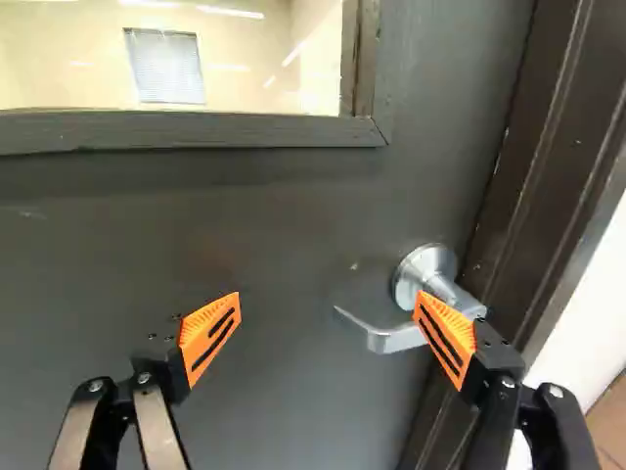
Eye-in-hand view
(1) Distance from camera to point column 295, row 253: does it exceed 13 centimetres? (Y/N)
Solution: Y
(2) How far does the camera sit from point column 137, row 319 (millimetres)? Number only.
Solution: 188
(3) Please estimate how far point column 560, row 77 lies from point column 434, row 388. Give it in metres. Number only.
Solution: 0.422
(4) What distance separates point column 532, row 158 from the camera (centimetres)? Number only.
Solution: 21.2
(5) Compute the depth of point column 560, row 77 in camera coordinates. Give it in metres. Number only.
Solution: 0.185
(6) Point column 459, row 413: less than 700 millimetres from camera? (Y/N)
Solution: Y
